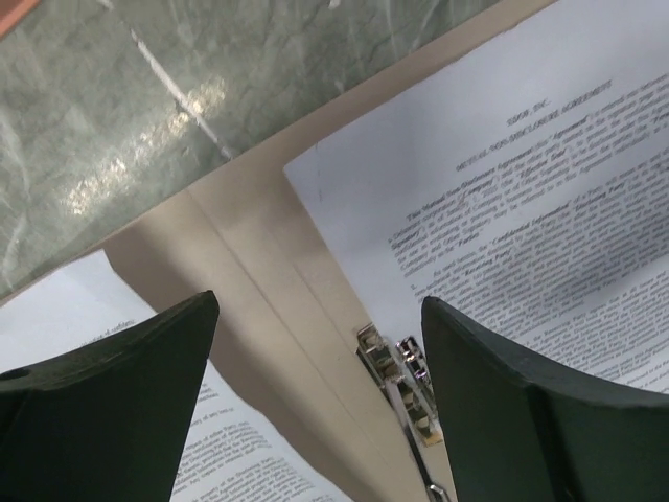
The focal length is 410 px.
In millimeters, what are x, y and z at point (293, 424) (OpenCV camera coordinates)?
(-22, 95, 227)

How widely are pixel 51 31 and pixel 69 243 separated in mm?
81

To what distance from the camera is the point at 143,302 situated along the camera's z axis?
18.8 cm

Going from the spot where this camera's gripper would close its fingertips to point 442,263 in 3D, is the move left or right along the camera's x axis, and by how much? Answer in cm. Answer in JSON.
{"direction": "right", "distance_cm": 5.9}

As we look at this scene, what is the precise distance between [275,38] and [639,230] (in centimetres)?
19.8

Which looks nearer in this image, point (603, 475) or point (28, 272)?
point (603, 475)

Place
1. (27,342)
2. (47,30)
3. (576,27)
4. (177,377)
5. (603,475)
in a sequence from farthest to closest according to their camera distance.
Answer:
(27,342), (576,27), (47,30), (177,377), (603,475)

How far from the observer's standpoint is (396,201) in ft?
0.600

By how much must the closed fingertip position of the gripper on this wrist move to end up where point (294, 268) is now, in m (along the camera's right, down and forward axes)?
(-0.012, -0.011, 0.042)

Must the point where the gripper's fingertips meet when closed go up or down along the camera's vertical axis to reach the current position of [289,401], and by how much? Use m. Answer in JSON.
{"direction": "down", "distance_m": 0.062}

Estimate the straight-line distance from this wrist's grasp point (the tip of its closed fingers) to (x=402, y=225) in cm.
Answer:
6.2

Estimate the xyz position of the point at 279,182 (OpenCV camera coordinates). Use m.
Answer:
(-0.023, -0.030, 0.175)

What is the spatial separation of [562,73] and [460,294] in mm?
108

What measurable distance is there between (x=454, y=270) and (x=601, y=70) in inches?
4.19

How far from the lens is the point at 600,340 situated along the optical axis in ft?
0.756

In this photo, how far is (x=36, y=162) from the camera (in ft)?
0.527

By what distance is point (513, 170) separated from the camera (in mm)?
185

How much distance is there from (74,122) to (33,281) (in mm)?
74

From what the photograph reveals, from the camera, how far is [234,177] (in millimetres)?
172

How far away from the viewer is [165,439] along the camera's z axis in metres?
0.106

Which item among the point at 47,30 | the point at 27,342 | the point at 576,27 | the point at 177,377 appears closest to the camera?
the point at 177,377

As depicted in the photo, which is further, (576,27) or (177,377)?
(576,27)

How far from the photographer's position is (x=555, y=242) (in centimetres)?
20.2

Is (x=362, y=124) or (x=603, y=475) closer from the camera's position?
(x=603, y=475)

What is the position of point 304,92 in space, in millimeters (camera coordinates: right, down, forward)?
(-11, -64, 163)

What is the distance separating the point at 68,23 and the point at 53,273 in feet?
0.329

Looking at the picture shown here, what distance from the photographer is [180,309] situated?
0.402 ft
